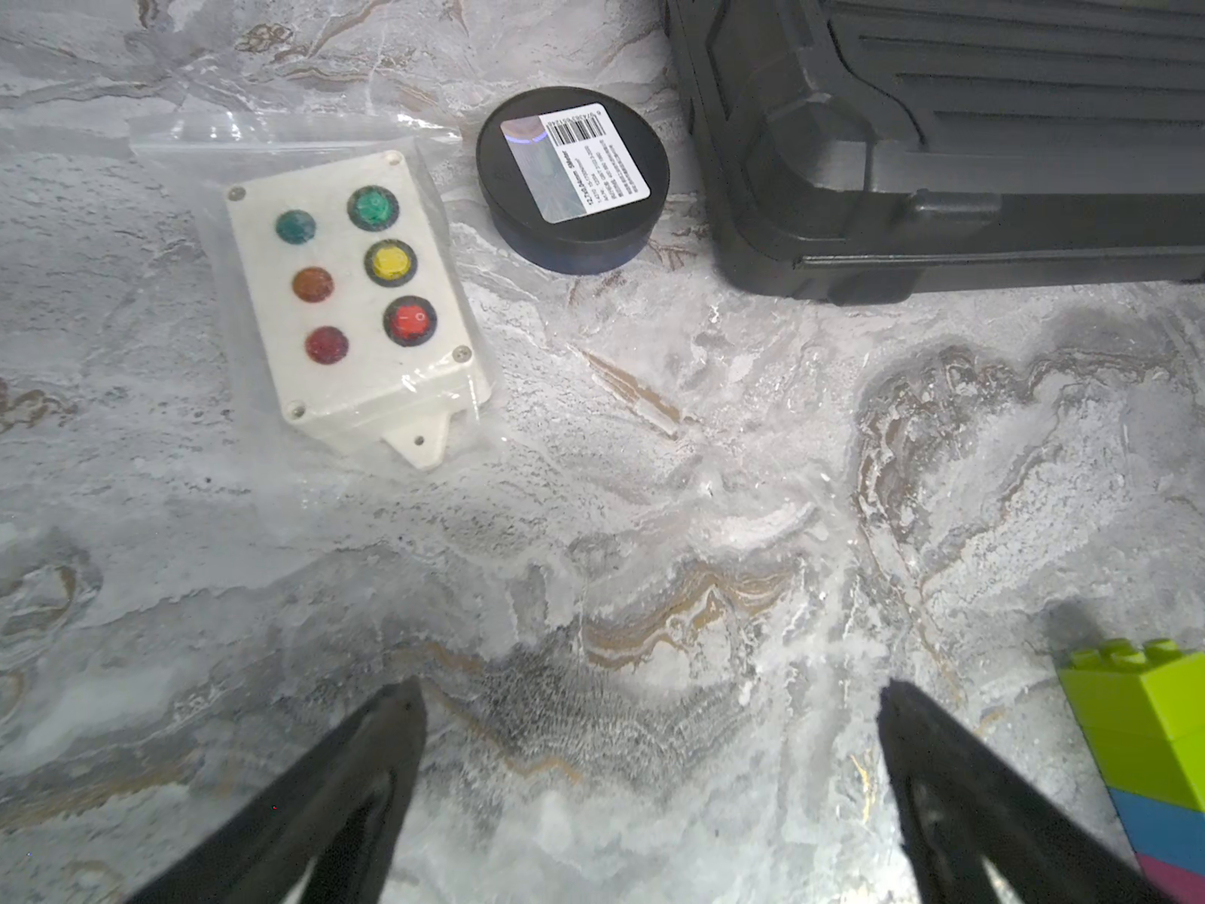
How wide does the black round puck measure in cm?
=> About 7.9 cm.
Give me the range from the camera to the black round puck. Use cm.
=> About 21.7 cm.
